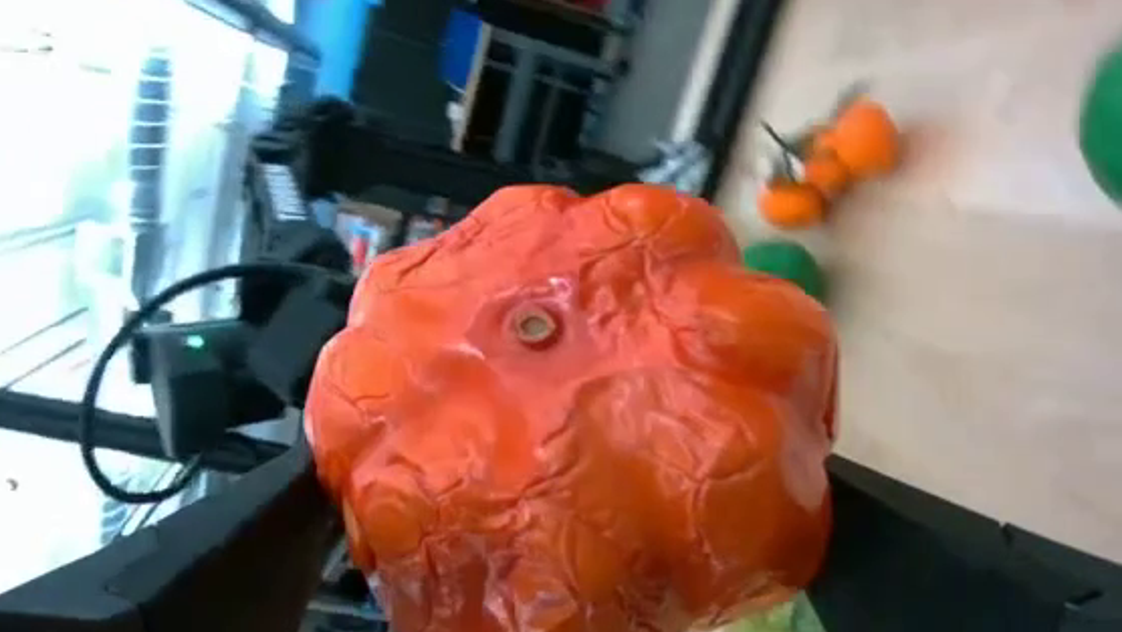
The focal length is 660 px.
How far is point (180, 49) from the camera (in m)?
3.682
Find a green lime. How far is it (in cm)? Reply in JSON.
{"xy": [798, 263], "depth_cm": 44.1}
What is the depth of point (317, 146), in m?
0.575
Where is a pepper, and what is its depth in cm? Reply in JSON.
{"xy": [570, 414], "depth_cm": 8.1}
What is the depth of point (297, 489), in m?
0.090
